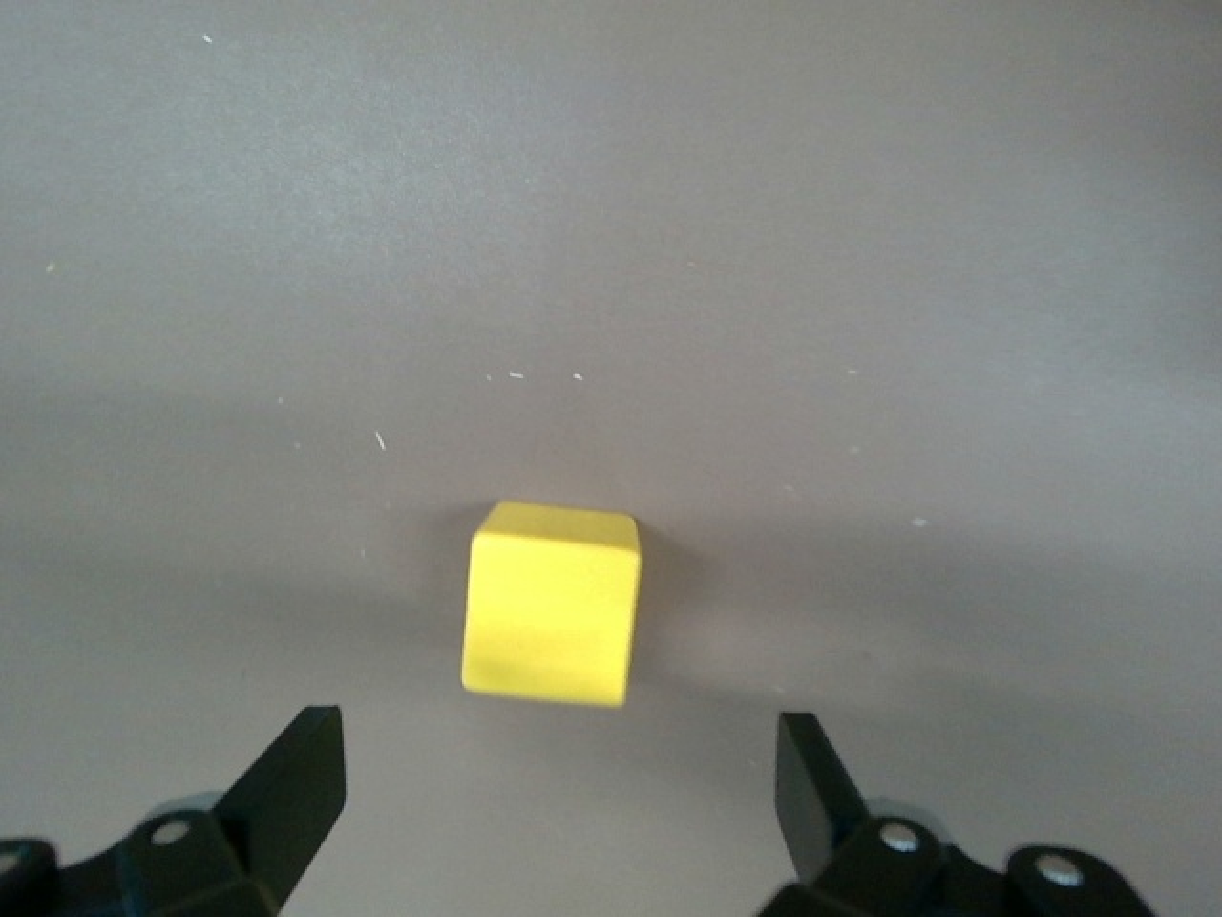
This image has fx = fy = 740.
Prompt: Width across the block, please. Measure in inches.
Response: 2

